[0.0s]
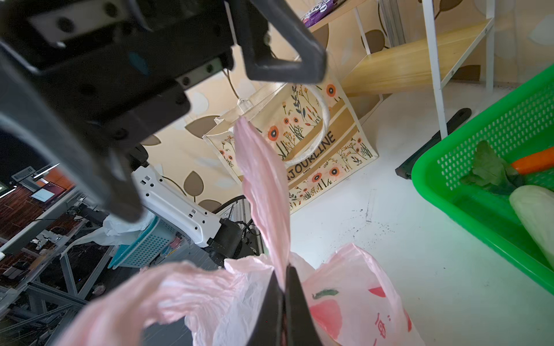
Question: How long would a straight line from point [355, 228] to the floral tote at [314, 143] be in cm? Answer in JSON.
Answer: {"estimate_cm": 19.5}

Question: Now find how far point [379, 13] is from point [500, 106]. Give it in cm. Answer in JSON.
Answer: {"estimate_cm": 51.3}

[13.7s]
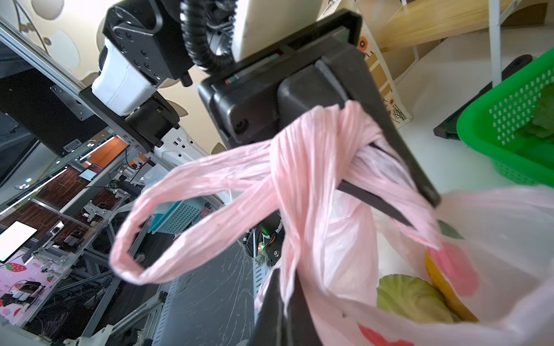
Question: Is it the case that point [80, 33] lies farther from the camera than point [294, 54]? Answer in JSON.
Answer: {"estimate": true}

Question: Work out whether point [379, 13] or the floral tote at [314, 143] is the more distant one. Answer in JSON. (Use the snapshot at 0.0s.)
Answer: {"estimate": "point [379, 13]"}

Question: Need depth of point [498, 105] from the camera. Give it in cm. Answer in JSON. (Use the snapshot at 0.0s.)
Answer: {"estimate_cm": 31.9}

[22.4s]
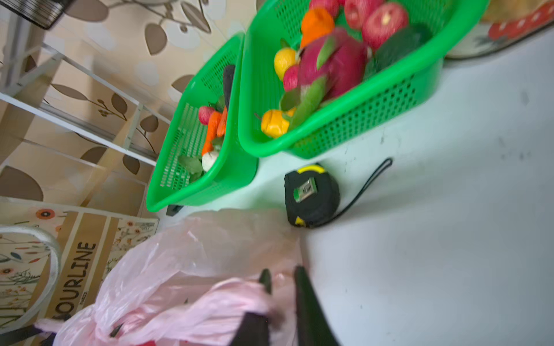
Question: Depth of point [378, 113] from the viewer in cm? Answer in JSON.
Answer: {"estimate_cm": 21.1}

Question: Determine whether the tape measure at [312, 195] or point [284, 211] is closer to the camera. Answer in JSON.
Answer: {"estimate": "tape measure at [312, 195]"}

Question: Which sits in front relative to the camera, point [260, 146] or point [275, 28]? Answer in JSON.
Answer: {"estimate": "point [260, 146]"}

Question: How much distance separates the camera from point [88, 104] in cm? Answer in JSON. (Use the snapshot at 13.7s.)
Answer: {"estimate_cm": 30.6}

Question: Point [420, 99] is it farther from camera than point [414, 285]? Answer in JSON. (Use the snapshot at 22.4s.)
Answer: {"estimate": true}

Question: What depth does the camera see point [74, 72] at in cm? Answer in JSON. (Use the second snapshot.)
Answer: {"estimate_cm": 56.6}

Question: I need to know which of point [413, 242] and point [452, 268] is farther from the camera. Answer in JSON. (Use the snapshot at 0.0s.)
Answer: {"estimate": "point [413, 242]"}

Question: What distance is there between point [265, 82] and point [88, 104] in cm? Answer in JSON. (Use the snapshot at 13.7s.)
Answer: {"estimate_cm": 37.8}

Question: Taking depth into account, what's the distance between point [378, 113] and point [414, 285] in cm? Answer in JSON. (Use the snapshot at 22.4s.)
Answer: {"estimate_cm": 15.8}

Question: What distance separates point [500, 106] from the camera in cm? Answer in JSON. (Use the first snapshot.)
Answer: {"estimate_cm": 31.7}

